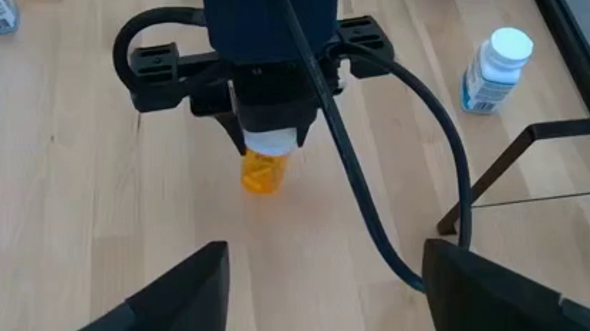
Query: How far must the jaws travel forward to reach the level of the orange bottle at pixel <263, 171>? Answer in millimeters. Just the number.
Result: 278
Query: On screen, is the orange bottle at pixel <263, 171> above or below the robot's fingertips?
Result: above
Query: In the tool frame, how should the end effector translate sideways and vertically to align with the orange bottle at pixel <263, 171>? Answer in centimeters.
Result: left by 2.9, down by 7.6
